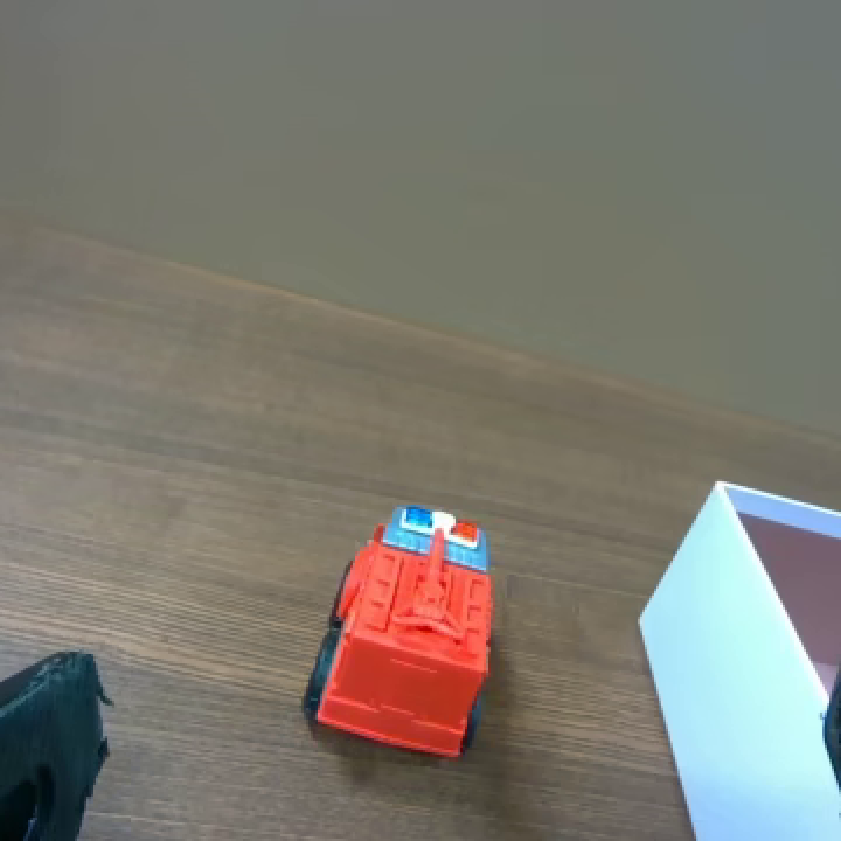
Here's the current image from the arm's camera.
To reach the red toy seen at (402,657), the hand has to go left.
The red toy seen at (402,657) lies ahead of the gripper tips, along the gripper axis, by 4.6 in.
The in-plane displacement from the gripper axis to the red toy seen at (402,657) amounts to 0.8 in left and 4.1 in down.
